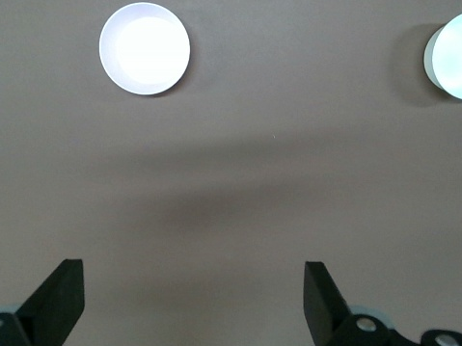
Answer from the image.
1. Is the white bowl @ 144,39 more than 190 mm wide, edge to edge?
nope
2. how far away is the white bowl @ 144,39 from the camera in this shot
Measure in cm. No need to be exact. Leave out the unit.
53
